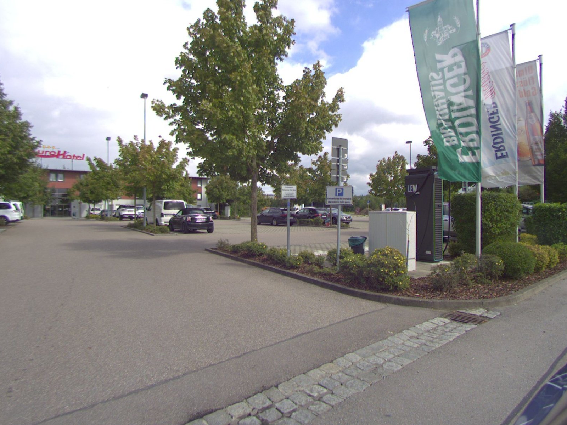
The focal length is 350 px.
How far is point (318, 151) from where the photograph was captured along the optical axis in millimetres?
10850

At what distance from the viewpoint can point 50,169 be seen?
62550 millimetres

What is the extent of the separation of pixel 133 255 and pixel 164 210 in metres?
12.9

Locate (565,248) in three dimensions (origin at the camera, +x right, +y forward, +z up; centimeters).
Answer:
(748, 956, -91)

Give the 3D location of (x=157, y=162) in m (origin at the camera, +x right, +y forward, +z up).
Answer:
(-7.12, 19.69, 2.75)

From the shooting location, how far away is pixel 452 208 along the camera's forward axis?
901 cm

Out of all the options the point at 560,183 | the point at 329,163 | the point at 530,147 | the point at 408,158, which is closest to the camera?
the point at 530,147

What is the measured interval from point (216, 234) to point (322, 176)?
11.3 metres

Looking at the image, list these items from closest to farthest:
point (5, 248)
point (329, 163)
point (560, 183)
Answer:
point (5, 248) → point (560, 183) → point (329, 163)

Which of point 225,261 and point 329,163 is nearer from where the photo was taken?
point 225,261

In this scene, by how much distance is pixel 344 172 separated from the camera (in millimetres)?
26762

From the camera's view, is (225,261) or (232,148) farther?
(225,261)

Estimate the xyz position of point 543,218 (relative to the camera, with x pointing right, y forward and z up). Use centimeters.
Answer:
(774, 1070, -17)

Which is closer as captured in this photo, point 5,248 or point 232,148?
point 232,148

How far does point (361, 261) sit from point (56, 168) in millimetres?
70568

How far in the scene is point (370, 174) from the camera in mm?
40169

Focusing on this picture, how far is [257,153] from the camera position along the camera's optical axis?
10.2 metres

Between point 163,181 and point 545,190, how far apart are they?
59.7ft

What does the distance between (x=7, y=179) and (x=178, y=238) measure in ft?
33.2

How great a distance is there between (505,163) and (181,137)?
30.6 feet

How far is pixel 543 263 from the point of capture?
781 centimetres

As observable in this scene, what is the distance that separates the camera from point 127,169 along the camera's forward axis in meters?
24.5

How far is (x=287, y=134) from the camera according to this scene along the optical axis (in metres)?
11.8
